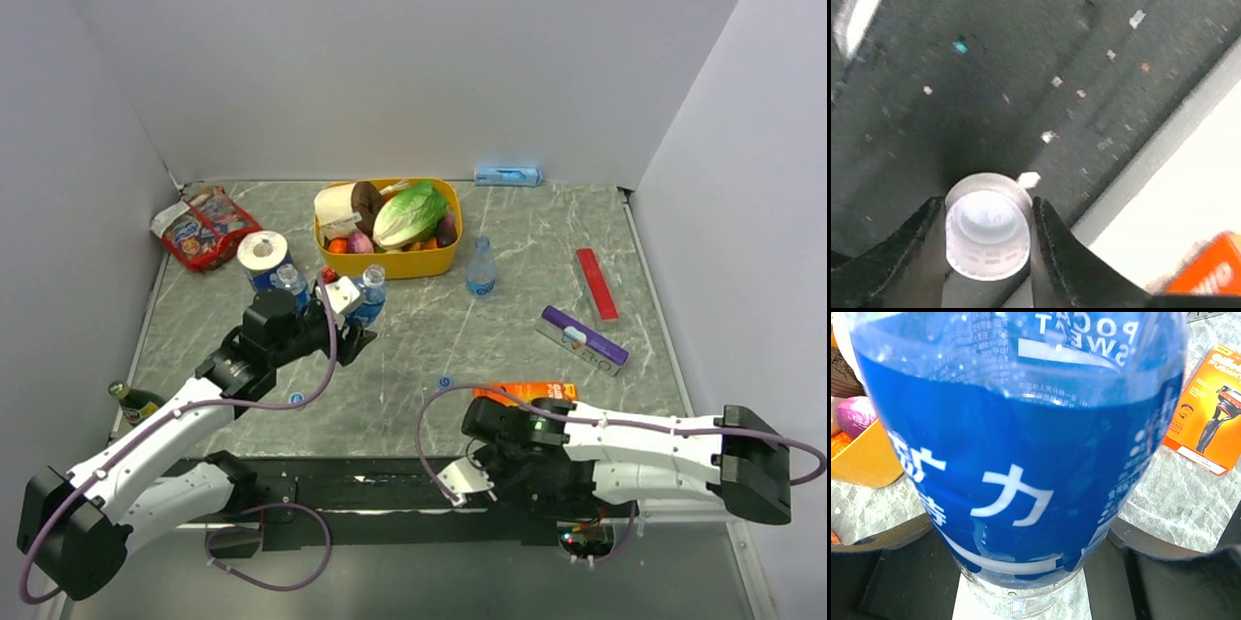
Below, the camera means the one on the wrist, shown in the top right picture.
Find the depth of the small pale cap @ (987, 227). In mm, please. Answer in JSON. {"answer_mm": 144}
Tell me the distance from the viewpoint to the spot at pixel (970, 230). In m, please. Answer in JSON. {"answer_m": 0.145}
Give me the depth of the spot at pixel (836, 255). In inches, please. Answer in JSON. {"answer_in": 6.5}
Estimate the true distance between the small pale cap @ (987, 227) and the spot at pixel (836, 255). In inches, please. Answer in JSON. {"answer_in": 2.4}
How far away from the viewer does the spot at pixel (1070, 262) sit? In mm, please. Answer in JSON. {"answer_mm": 93}
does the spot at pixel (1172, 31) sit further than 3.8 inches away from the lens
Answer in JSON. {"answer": true}
